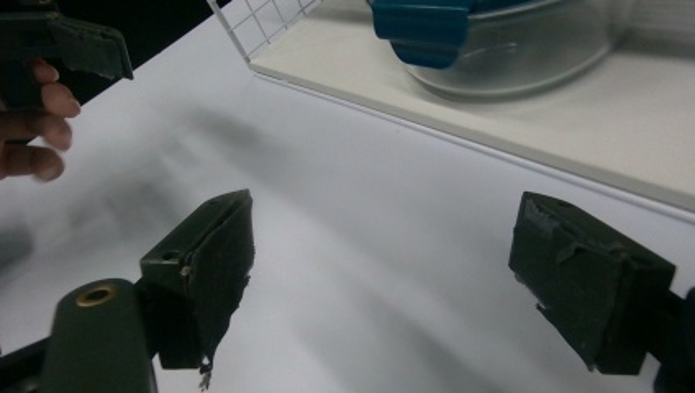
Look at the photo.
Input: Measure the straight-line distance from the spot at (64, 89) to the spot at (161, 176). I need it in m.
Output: I'd say 0.090 m.
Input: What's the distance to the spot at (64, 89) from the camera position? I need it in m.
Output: Its depth is about 0.219 m.
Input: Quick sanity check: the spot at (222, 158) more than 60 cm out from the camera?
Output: No.
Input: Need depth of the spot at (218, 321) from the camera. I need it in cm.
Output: Roughly 7.6 cm from the viewpoint.
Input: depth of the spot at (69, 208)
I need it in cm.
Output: Estimated at 30.3 cm.
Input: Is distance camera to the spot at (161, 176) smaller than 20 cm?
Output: No.
